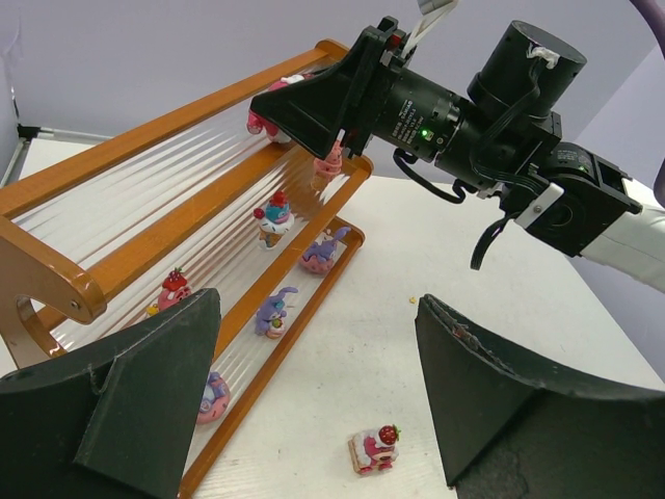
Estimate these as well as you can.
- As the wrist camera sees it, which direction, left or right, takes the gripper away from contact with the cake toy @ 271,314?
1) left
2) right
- 2) right
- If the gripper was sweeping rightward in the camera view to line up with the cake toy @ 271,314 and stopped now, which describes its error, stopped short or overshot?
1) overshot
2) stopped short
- 1) overshot
